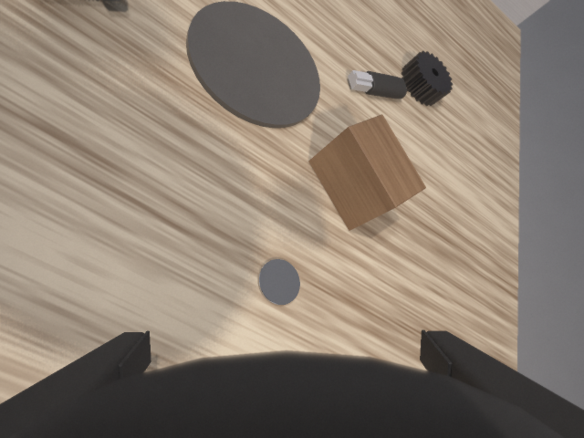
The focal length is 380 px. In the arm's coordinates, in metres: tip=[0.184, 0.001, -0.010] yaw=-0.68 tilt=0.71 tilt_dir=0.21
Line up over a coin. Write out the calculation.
Coin: at (278, 282)
Where the gripper would land, going straight down: (224, 353)
Gap right in the image ~ 0.026 m
Gap up in the image ~ 0.034 m
Image right, in the arm's axes = (cos(yaw), sin(yaw)) = (cos(-0.68), sin(-0.68)) = (0.778, -0.629)
Image up, in the arm's axes = (-sin(yaw), cos(yaw)) = (0.629, 0.778)
Move = gap right * image right + gap up * image up = 0.026 * (0.778, -0.629) + 0.034 * (0.629, 0.778) = (0.042, 0.010) m
New position = tip + move = (0.184, 0.001) + (0.042, 0.010) = (0.226, 0.011) m
Distance to move = sqrt(0.042**2 + 0.010**2) = 0.043 m
Lined up before moving (within 0.02 m)? 0.043 >= 0.02, so no
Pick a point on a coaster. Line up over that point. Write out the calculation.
Coaster: at (253, 64)
Where the gripper would land, going straight down: (224, 353)
Gap right in the image ~ 0.008 m
Gap up in the image ~ 0.166 m
Image right, in the arm's axes = (cos(yaw), sin(yaw)) = (cos(-0.68), sin(-0.68)) = (0.778, -0.629)
Image up, in the arm's axes = (-sin(yaw), cos(yaw)) = (0.629, 0.778)
Move = gap right * image right + gap up * image up = 0.008 * (0.778, -0.629) + 0.166 * (0.629, 0.778) = (0.111, 0.124) m
New position = tip + move = (0.184, 0.001) + (0.111, 0.124) = (0.295, 0.125) m
Distance to move = sqrt(0.111**2 + 0.124**2) = 0.166 m
Lined up before moving (within 0.02 m)? 0.166 >= 0.02, so no
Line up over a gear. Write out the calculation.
Gear: at (426, 78)
Where the gripper would land, going straight down: (224, 353)
Gap right in the image ~ 0.149 m
Gap up in the image ~ 0.205 m
Image right, in the arm's axes = (cos(yaw), sin(yaw)) = (cos(-0.68), sin(-0.68)) = (0.778, -0.629)
Image up, in the arm's axes = (-sin(yaw), cos(yaw)) = (0.629, 0.778)
Move = gap right * image right + gap up * image up = 0.149 * (0.778, -0.629) + 0.205 * (0.629, 0.778) = (0.245, 0.066) m
New position = tip + move = (0.184, 0.001) + (0.245, 0.066) = (0.429, 0.067) m
Distance to move = sqrt(0.245**2 + 0.066**2) = 0.254 m
Lined up before moving (within 0.02 m)? 0.254 >= 0.02, so no
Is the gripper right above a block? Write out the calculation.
Block: at (366, 172)
Where the gripper would land, going straight down: (224, 353)
Gap right in the image ~ 0.062 m
Gap up in the image ~ 0.091 m
Image right, in the arm's axes = (cos(yaw), sin(yaw)) = (cos(-0.68), sin(-0.68)) = (0.778, -0.629)
Image up, in the arm's axes = (-sin(yaw), cos(yaw)) = (0.629, 0.778)
Move = gap right * image right + gap up * image up = 0.062 * (0.778, -0.629) + 0.091 * (0.629, 0.778) = (0.105, 0.032) m
New position = tip + move = (0.184, 0.001) + (0.105, 0.032) = (0.289, 0.033) m
Distance to move = sqrt(0.105**2 + 0.032**2) = 0.110 m
Lined up (within 0.02 m)? 0.110 >= 0.02, so no
